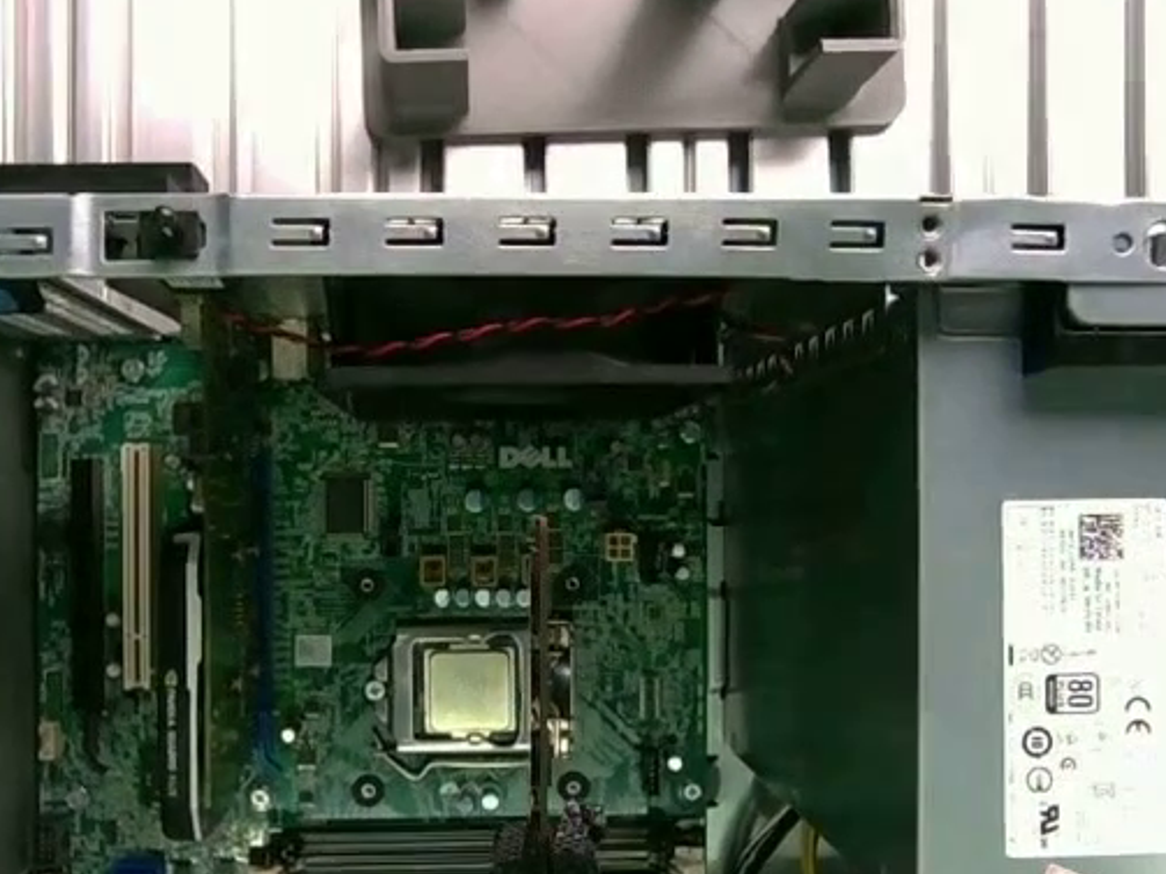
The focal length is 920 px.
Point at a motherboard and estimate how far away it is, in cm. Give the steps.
Location: (286, 610)
Endpoints: (40, 681), (705, 674)
Apparent size = √((705 - 40)² + (681 - 674)²) = 665 px
Physical size ≈ 24.2 cm
Depth = focal length × physical size / apparent size = 920 × 24.2 / 665 = 33.5 cm
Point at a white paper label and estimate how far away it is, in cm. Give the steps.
Location: (1099, 571)
Endpoints: (1097, 502), (1100, 854)
Apparent size = √((1100 - 1097)² + (854 - 502)²) = 352 px
Physical size ≈ 7.7 cm
Depth = focal length × physical size / apparent size = 920 × 7.7 / 352 = 20.1 cm
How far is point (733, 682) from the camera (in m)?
0.33
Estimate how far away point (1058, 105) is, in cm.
35.6
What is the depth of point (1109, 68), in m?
0.36
